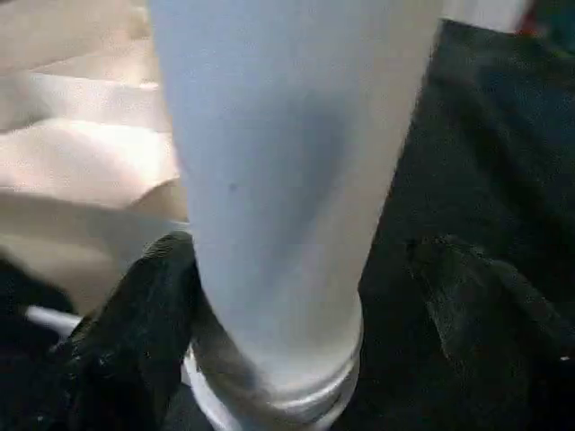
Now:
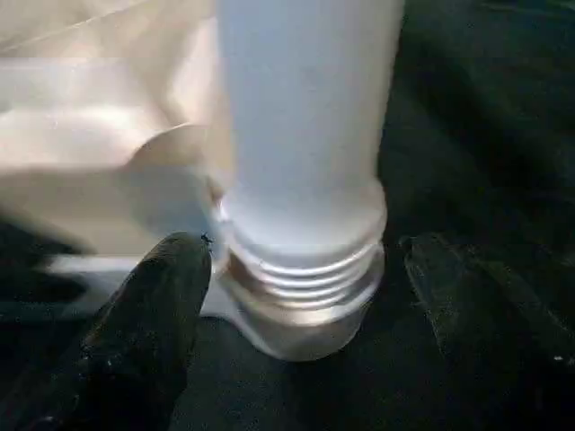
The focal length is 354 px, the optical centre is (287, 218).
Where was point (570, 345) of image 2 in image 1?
on the gripper
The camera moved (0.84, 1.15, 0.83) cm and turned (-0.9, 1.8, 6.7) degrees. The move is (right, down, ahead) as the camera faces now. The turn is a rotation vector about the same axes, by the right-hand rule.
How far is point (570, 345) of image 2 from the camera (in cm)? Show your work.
Same point in image 1: it moves with the camera, so can't triangulate
Estimated depth ≈ 5.7 cm
